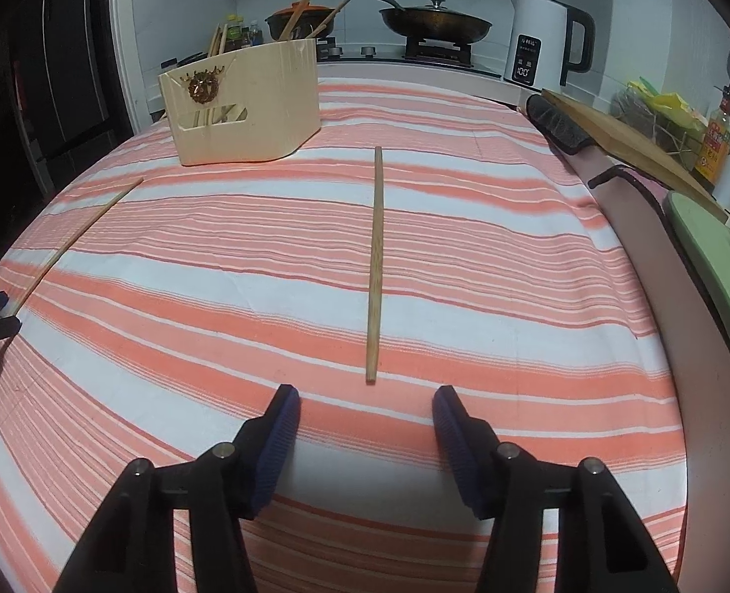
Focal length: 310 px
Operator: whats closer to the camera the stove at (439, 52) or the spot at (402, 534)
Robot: the spot at (402, 534)
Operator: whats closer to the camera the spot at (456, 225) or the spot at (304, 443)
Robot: the spot at (304, 443)
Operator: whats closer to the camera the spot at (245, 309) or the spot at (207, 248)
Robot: the spot at (245, 309)
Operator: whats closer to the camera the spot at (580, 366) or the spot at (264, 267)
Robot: the spot at (580, 366)
